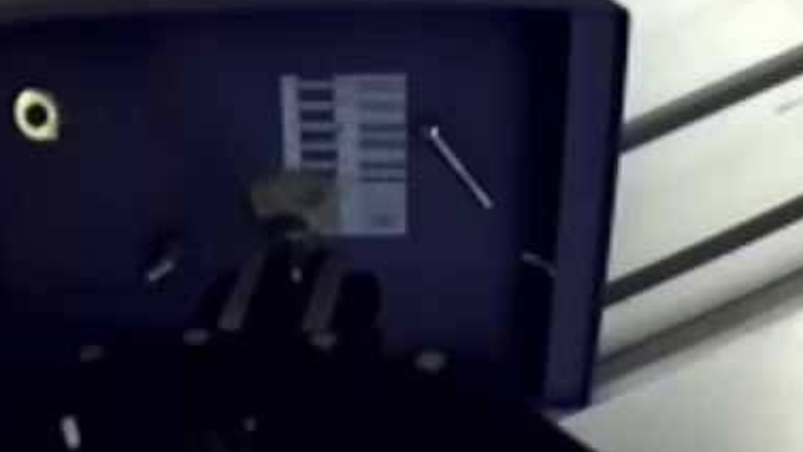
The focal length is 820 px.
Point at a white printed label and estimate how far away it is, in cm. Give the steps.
Pixel: (343, 109)
Endpoints: (284, 155), (405, 155)
Size in pixels = 405 - 284 = 121 px
Actual size ≈ 3.6 cm
Depth = focal length * actual size / size in pixels = 820 * 3.6 / 121 = 24.4 cm
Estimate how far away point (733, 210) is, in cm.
25.8
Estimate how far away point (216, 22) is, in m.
0.222
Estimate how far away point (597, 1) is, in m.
0.202
